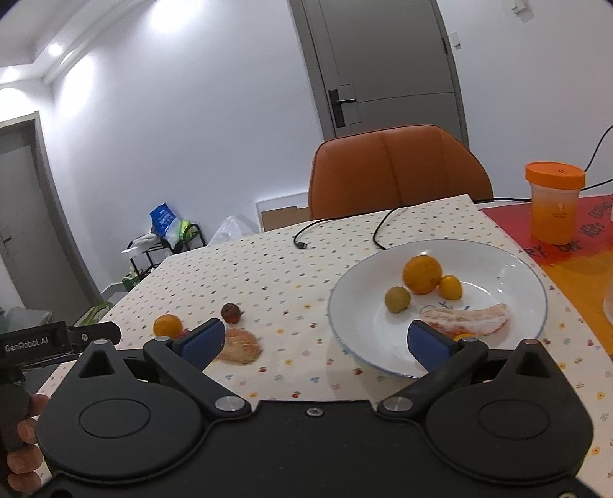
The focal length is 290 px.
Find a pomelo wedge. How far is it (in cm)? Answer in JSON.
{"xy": [469, 324], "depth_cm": 20.7}
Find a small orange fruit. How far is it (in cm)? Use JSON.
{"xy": [450, 286], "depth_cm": 26.6}
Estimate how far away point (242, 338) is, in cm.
27.9
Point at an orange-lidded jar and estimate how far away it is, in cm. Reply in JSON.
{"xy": [554, 207], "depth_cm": 29.0}
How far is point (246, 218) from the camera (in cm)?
189.4
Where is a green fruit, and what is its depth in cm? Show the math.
Location: (397, 300)
Opposite edges: (391, 287), (403, 311)
Size in the image = sqrt((403 - 391)^2 + (311 - 287)^2) = 27 px
Real size ≈ 2.7 cm
Depth = focal length * real size / size in the image = 290 * 2.7 / 27 = 29.0 cm
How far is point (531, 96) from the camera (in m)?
0.728
